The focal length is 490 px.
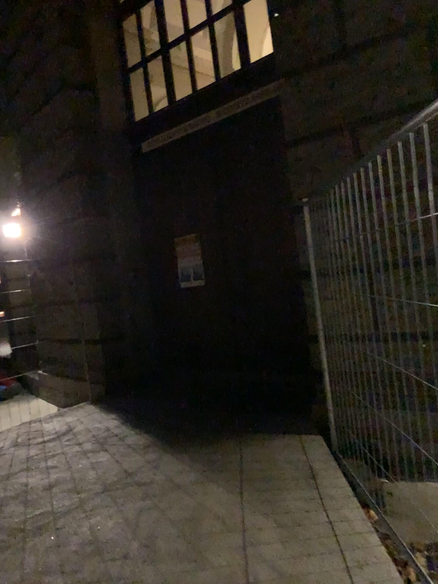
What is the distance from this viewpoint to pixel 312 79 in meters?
3.61

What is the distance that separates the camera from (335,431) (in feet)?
10.7

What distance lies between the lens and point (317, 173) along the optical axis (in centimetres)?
364

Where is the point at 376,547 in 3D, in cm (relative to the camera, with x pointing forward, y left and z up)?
(219, -71, -118)

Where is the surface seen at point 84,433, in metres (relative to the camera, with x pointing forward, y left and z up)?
(4.25, 1.17, -1.29)

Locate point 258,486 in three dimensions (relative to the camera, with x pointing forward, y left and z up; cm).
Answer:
(288, -24, -119)

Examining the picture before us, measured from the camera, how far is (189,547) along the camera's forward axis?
2377 millimetres

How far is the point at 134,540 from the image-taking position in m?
2.50

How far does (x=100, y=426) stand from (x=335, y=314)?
249 centimetres

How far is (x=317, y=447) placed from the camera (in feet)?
10.9

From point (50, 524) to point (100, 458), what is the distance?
87cm

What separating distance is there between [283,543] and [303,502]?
362 mm

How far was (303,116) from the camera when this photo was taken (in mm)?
3691

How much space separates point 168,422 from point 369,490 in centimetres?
206

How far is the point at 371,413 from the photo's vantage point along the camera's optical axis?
2500 millimetres

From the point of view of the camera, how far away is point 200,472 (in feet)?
10.4
